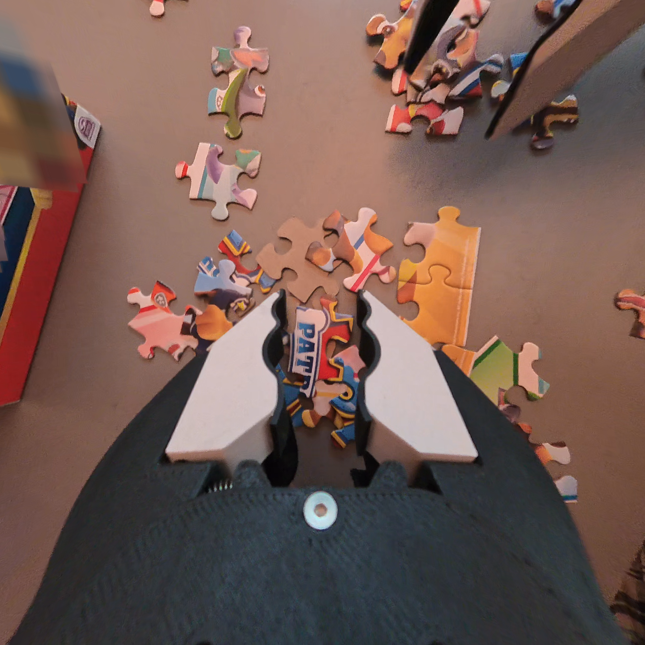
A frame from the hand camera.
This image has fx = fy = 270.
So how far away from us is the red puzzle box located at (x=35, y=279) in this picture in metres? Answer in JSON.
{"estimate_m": 0.155}

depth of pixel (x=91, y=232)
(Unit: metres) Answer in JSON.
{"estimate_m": 0.166}

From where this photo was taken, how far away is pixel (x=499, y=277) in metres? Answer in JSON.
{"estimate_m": 0.147}

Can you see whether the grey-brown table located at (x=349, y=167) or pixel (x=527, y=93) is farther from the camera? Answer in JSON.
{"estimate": "grey-brown table located at (x=349, y=167)"}

